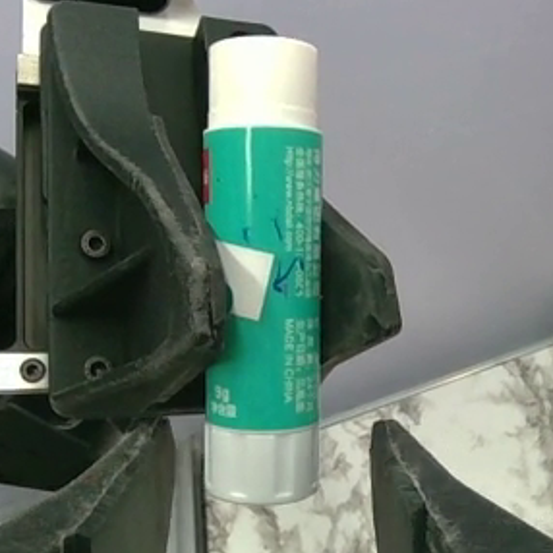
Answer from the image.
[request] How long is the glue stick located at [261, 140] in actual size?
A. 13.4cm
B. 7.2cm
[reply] B
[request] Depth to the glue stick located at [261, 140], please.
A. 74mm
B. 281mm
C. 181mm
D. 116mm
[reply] D
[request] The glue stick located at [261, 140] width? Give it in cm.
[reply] 1.5cm
